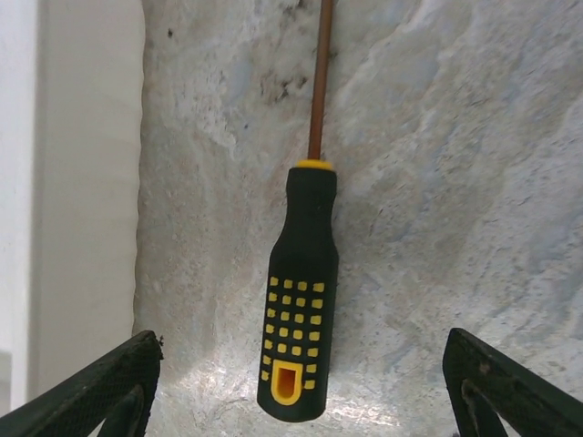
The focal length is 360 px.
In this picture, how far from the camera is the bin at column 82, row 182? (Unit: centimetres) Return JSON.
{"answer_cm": 11.7}
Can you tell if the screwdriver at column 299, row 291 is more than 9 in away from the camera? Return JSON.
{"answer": false}
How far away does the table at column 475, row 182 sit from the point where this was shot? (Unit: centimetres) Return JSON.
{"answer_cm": 13.0}
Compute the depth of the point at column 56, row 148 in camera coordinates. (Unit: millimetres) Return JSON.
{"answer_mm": 103}
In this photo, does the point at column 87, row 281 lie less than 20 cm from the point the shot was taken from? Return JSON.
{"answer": true}
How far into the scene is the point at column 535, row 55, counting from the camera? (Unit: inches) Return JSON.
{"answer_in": 4.9}
